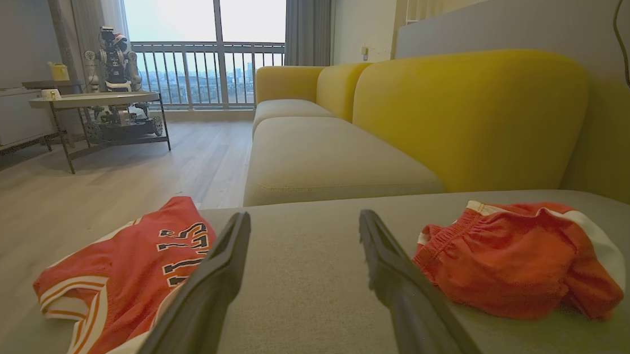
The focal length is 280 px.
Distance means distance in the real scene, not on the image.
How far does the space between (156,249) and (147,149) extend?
2401mm

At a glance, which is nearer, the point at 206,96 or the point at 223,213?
the point at 223,213

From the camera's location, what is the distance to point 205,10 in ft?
11.758

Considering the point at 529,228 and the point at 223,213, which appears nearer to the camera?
the point at 529,228

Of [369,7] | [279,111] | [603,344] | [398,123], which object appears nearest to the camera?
[603,344]

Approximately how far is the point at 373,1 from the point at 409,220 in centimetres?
228.5

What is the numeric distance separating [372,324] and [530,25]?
1.121 meters

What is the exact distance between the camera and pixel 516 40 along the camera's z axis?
983 mm

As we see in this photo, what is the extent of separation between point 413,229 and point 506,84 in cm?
51.7

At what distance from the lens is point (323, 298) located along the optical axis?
29.2 centimetres

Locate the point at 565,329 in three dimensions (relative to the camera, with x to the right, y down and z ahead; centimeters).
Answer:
(25.2, 15.3, 26.4)

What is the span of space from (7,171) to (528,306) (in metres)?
2.771

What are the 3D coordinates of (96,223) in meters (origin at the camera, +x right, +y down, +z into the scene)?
(-0.979, 0.208, 1.168)

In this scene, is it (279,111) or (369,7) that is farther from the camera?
(369,7)

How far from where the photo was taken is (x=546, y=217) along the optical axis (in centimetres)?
28.8

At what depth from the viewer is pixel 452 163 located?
2.718 ft

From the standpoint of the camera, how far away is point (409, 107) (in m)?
1.085

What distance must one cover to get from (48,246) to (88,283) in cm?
110.2

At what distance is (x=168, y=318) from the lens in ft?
0.192

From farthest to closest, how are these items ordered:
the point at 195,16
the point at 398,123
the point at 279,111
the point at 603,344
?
1. the point at 195,16
2. the point at 279,111
3. the point at 398,123
4. the point at 603,344

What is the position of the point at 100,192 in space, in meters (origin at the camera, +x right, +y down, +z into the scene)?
(-1.200, 0.084, 1.469)

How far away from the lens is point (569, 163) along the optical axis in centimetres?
79.3

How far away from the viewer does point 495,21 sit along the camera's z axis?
3.524 ft
